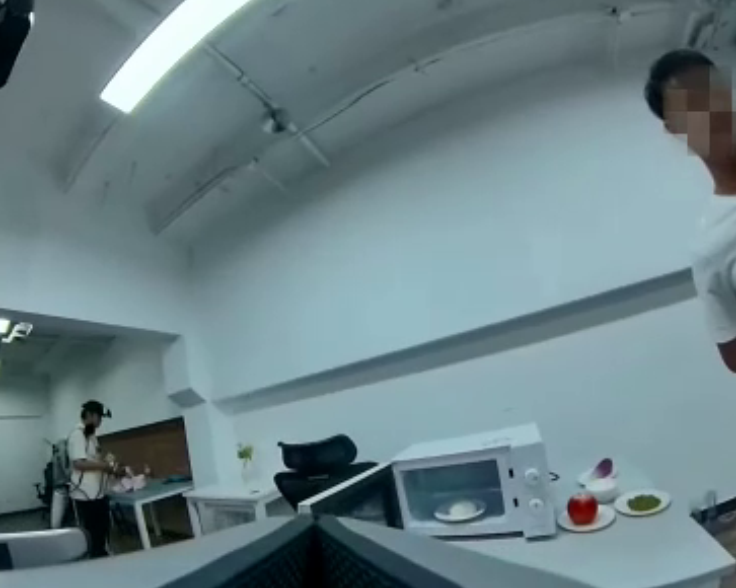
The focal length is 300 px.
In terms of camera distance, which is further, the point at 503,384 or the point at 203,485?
the point at 203,485

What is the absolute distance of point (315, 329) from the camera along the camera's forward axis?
2149mm

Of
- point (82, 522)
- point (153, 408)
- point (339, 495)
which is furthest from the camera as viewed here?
point (153, 408)

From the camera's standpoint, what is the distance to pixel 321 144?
2.363m

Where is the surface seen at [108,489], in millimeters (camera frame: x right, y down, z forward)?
(-2374, 1681, 1811)

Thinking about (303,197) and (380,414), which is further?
(303,197)

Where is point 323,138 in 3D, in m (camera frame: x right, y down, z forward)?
(-0.313, -1.200, 2.317)

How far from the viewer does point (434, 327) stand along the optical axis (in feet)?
6.037

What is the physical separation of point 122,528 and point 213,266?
384.8 centimetres

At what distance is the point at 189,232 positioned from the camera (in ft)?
9.128

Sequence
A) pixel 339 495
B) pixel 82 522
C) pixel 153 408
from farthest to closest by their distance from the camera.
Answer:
1. pixel 153 408
2. pixel 82 522
3. pixel 339 495

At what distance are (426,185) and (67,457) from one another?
3.707 meters

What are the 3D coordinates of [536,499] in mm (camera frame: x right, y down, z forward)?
(424, 464, 590)

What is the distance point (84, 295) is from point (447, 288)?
2.574 m

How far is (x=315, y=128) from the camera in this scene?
2199 millimetres

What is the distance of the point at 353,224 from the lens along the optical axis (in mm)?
2243

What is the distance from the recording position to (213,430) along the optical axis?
2.258 m

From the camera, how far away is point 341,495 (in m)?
0.586

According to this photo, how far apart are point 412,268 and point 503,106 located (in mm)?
1353

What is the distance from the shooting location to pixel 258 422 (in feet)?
7.548

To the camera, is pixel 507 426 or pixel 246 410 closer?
pixel 507 426

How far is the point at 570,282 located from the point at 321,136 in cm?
194.2

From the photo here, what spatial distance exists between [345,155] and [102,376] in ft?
14.113
